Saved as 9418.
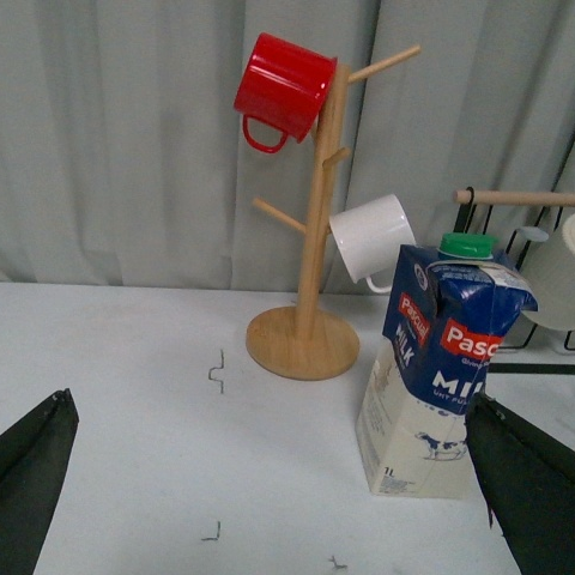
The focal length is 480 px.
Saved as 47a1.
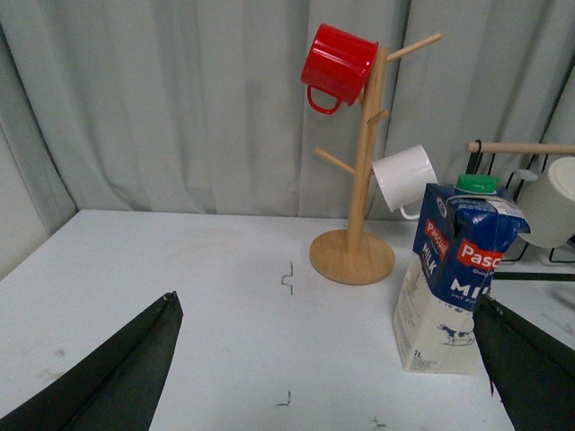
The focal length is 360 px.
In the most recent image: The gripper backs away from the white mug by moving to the left.
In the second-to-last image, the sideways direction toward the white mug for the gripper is right.
